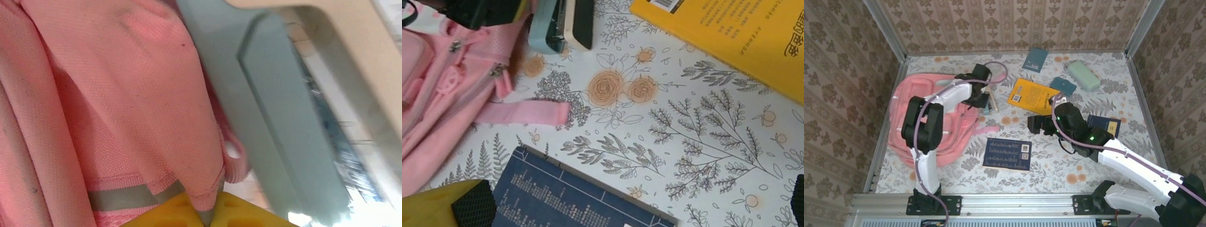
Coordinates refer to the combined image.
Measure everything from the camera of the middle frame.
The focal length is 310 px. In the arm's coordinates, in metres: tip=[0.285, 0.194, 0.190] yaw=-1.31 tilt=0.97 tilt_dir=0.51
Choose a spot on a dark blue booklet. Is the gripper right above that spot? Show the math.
Dark blue booklet: at (567, 216)
Spot straight below the gripper: (719, 218)
Offset right in the picture ≈ -0.132 m
Offset up in the picture ≈ 0.005 m
Picture right, in the arm's axes = (cos(yaw), sin(yaw)) = (cos(-1.31), sin(-1.31)) = (0.258, -0.966)
Picture up, in the arm's axes = (-sin(yaw), cos(yaw)) = (0.966, 0.258)
Move = offset right × picture right + offset up × picture up = -0.132 × (0.258, -0.966) + 0.005 × (0.966, 0.258) = (-0.029, 0.129) m
New position = tip + move = (0.285, 0.194) + (-0.029, 0.129) = (0.256, 0.323) m
Distance to move = √((-0.029)² + 0.129²) = 0.132 m
Lined up (within 0.02 m)? 0.132 ≥ 0.02, so no
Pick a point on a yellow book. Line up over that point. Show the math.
Yellow book: at (778, 5)
Spot straight below the gripper: (719, 218)
Offset right in the picture ≈ 0.081 m
Offset up in the picture ≈ 0.174 m
Picture right, in the arm's axes = (cos(yaw), sin(yaw)) = (cos(-1.31), sin(-1.31)) = (0.258, -0.966)
Picture up, in the arm's axes = (-sin(yaw), cos(yaw)) = (0.966, 0.258)
Move = offset right × picture right + offset up × picture up = 0.081 × (0.258, -0.966) + 0.174 × (0.966, 0.258) = (0.189, -0.033) m
New position = tip + move = (0.285, 0.194) + (0.189, -0.033) = (0.474, 0.161) m
Distance to move = √(0.189² + (-0.033)²) = 0.192 m
Lined up to begin with (within 0.02 m)? 0.192 ≥ 0.02, so no
